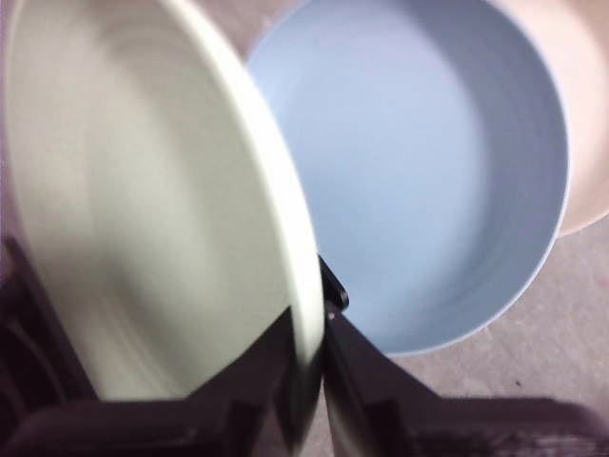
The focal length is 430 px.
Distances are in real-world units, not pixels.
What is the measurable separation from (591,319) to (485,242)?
0.236m

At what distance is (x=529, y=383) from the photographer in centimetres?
32.0

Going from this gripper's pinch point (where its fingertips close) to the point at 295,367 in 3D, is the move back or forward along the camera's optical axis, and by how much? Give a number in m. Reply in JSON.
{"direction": "back", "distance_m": 0.028}

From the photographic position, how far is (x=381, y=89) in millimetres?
244

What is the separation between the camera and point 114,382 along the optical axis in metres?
0.212

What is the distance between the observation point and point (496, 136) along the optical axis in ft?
0.676

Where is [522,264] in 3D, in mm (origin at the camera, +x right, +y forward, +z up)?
(94, 194, -16)

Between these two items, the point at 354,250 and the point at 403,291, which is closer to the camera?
the point at 403,291

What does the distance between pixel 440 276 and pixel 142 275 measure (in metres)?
0.145

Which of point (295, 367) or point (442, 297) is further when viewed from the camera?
point (442, 297)

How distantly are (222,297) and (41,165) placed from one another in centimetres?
11.3

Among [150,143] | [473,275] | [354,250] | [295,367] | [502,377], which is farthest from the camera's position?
[502,377]

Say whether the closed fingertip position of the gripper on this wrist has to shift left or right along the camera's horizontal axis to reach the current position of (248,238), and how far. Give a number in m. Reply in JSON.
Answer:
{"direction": "left", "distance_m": 0.021}

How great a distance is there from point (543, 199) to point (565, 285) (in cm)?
24.1

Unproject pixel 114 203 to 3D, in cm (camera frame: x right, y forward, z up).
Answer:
(-8.6, 19.0, 1.1)

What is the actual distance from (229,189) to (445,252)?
0.420 feet

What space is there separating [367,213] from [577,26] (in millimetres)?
214

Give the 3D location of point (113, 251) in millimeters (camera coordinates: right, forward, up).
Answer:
(-92, 203, -11)

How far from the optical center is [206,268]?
164 millimetres

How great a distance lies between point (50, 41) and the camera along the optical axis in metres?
0.163

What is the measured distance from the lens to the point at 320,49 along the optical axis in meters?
0.257

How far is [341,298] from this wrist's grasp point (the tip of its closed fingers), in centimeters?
6.9

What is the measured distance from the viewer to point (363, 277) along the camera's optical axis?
0.255m

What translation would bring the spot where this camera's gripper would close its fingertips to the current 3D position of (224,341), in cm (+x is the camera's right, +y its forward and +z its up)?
(-3.4, 3.4, -1.6)

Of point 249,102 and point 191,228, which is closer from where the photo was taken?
point 249,102

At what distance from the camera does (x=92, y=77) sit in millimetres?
166

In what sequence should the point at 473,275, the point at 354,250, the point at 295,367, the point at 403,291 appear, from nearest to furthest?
1. the point at 295,367
2. the point at 473,275
3. the point at 403,291
4. the point at 354,250
